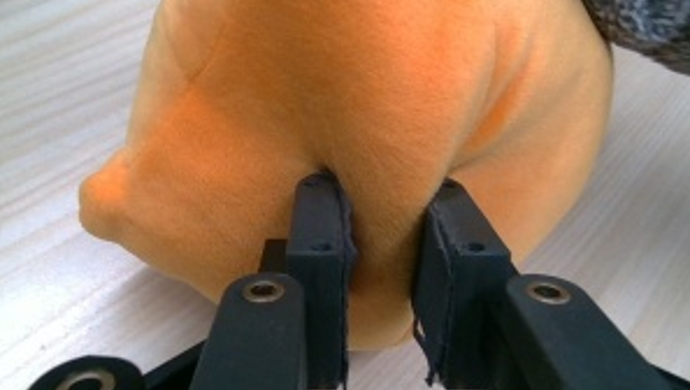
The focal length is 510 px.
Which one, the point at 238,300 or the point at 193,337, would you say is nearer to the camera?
the point at 238,300

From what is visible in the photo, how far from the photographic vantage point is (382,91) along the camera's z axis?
83mm

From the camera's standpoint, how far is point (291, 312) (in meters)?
0.064

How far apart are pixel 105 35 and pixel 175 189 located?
0.144 meters

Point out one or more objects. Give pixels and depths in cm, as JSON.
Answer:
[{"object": "plush toy", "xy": [363, 87], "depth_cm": 8.3}]

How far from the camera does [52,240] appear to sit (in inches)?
5.95

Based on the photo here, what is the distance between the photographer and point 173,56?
0.316 ft

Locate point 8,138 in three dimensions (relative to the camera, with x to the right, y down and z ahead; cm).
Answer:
(-11.6, -2.0, 16.9)

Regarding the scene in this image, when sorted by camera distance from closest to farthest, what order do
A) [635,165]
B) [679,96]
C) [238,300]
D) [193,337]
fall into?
[238,300], [193,337], [635,165], [679,96]

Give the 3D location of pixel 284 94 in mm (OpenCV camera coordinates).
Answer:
(-11, -18, 89)

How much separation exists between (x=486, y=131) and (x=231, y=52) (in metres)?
0.052

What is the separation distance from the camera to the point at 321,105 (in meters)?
0.087

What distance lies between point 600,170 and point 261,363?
21.0cm

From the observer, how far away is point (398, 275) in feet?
0.309

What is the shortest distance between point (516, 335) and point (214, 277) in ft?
0.200

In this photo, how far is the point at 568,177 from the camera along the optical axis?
129 millimetres

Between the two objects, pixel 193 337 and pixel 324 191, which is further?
pixel 193 337

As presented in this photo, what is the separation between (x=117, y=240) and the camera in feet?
0.367
